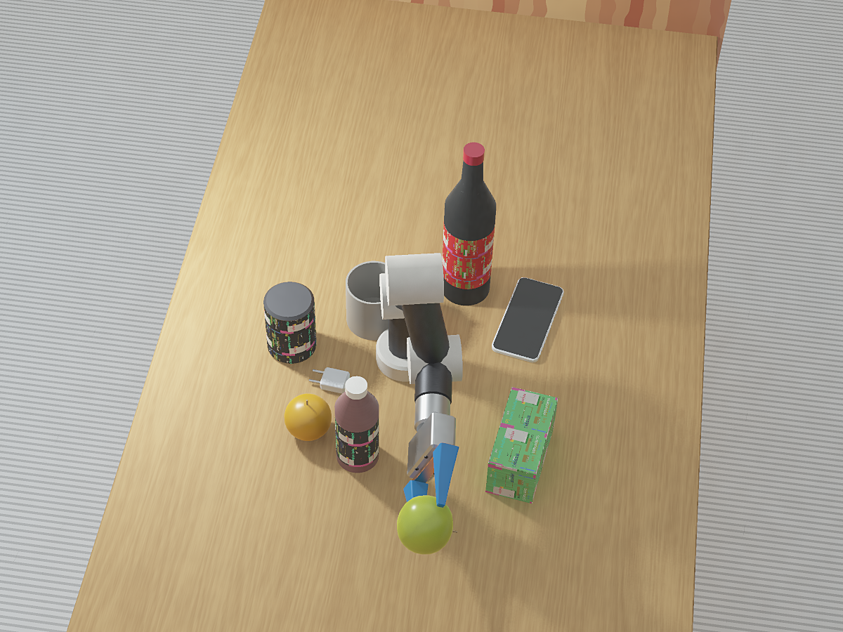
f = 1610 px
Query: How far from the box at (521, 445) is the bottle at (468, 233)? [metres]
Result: About 0.33 m, straight-line.
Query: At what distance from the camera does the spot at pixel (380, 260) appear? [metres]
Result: It's 2.54 m away.
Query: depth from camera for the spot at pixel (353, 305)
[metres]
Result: The camera is 2.39 m from the spot at pixel (353, 305).
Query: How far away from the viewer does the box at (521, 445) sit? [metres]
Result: About 2.23 m.
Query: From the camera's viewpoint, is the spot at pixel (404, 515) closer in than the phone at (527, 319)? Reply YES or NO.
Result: YES
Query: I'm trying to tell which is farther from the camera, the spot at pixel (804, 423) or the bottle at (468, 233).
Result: Probably the spot at pixel (804, 423).
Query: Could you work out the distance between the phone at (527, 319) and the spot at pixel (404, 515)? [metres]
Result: I'd say 0.49 m.
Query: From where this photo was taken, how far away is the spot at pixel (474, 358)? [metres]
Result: About 2.42 m from the camera.
